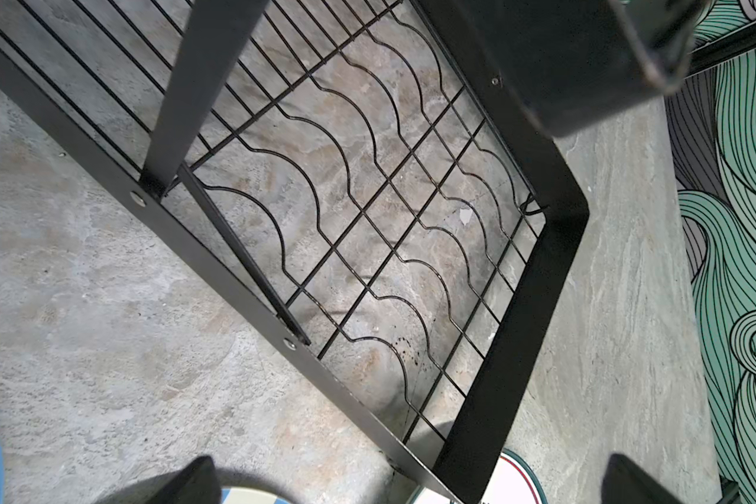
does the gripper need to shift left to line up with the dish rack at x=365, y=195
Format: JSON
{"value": true}
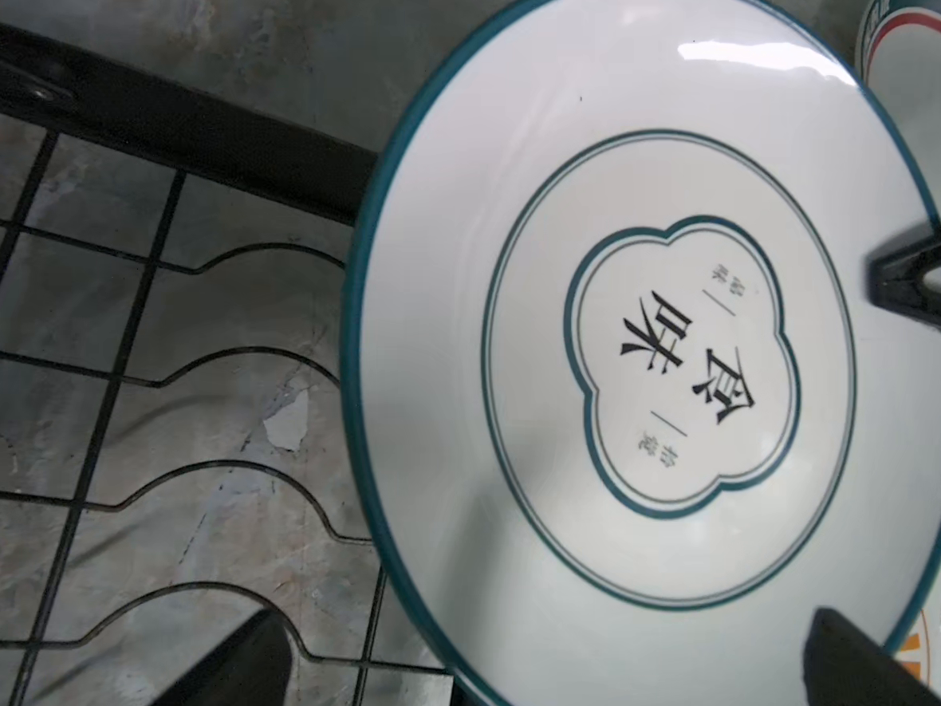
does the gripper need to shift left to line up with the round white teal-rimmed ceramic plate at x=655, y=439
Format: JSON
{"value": false}
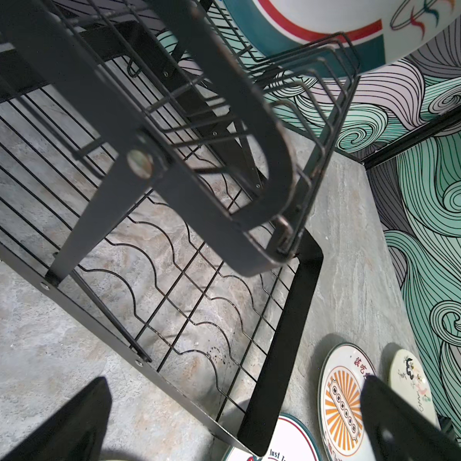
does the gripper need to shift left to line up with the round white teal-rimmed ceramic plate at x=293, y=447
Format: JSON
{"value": false}
